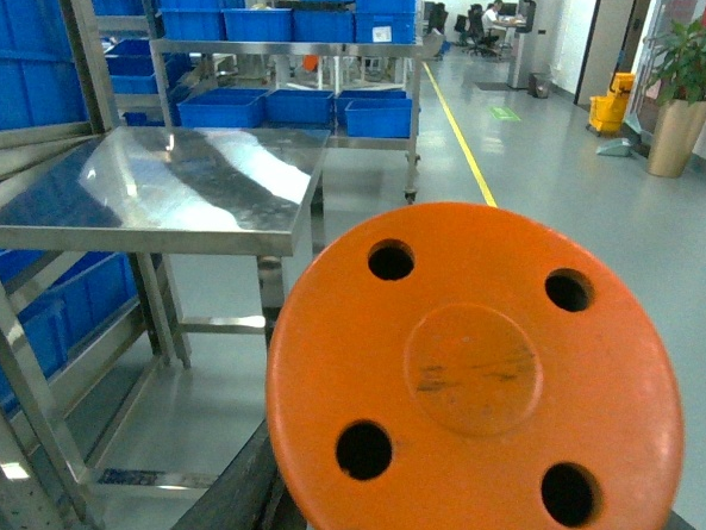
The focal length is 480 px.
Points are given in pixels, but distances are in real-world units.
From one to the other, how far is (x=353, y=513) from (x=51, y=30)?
134.0cm

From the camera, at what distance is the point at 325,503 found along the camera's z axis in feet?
0.22

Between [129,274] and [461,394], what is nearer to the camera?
[461,394]

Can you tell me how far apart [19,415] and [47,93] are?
2.312ft

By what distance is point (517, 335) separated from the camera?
0.08 meters

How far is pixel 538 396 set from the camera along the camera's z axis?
0.07 m

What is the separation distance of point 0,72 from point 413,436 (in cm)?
120.3

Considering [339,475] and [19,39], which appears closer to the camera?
[339,475]

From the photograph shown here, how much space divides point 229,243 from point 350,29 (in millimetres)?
2362

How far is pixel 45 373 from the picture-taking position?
3.619 feet

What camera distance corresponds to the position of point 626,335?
7.8 cm

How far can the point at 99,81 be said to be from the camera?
1.15 metres

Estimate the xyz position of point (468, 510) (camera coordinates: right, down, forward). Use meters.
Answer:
(0.017, 0.035, 0.067)

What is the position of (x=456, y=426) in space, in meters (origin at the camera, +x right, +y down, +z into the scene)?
(0.016, 0.025, 0.074)

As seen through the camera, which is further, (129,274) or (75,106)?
(129,274)

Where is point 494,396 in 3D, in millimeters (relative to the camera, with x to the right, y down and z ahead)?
(23, 21, 75)

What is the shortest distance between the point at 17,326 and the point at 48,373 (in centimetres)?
34.8

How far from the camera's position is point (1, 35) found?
96.5 centimetres

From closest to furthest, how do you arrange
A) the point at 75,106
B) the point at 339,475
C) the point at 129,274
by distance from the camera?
the point at 339,475 → the point at 75,106 → the point at 129,274

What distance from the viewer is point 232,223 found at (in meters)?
0.72

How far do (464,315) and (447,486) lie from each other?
2.7 centimetres

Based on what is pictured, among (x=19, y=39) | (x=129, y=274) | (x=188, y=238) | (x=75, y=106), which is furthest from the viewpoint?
(x=129, y=274)

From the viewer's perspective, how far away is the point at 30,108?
1.04 meters
